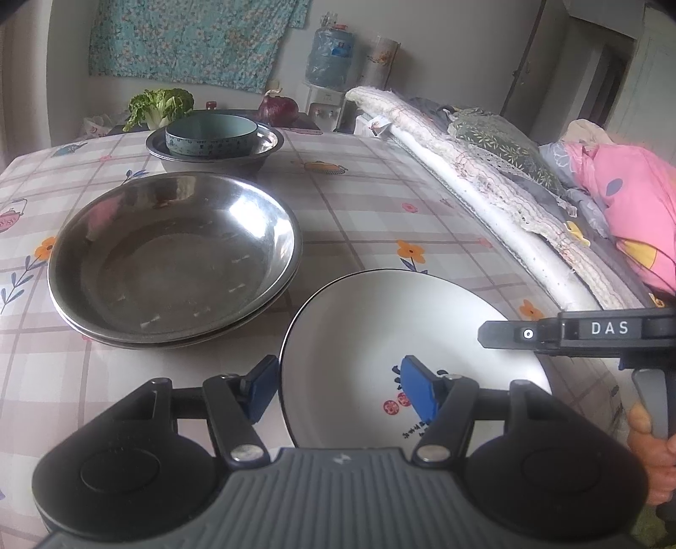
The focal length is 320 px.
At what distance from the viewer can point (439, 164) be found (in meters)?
0.543

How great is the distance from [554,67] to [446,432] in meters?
3.441

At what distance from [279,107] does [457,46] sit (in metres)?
2.078

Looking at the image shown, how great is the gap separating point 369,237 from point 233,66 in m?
1.960

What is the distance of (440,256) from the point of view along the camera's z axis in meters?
0.326

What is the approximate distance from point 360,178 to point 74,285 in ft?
1.222

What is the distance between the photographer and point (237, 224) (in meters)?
0.267

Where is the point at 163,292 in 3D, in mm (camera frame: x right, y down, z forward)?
(-130, 4, 206)

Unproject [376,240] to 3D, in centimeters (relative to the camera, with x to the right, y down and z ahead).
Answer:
(3.7, -4.8, 31.8)

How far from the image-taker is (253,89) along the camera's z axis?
1.712 metres

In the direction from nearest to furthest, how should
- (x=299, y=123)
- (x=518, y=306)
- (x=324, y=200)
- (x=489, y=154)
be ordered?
1. (x=518, y=306)
2. (x=324, y=200)
3. (x=489, y=154)
4. (x=299, y=123)

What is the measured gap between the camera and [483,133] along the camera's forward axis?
549 millimetres

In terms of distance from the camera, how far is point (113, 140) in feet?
1.275

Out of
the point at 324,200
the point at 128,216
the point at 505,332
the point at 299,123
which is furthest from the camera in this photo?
the point at 299,123

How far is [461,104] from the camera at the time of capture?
2.122 meters

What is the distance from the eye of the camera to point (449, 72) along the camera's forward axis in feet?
6.219

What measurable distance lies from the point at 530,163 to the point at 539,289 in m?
0.362

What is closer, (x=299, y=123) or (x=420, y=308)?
(x=420, y=308)

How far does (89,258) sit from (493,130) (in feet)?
2.474

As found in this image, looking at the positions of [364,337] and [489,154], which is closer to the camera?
[364,337]

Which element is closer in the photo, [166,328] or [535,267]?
[166,328]

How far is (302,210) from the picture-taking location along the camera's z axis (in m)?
0.327

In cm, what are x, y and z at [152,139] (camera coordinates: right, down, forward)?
(-22.4, -17.6, 29.5)
